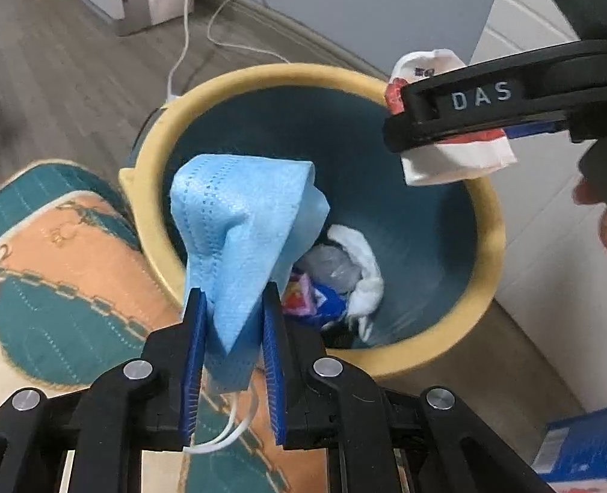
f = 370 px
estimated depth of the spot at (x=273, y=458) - 17 cm
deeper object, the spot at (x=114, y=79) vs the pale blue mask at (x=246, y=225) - the spot at (x=114, y=79)
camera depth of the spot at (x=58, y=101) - 60 cm
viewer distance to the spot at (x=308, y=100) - 32 cm
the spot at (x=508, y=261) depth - 46 cm
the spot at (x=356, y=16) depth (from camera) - 59 cm
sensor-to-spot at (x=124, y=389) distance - 7 cm
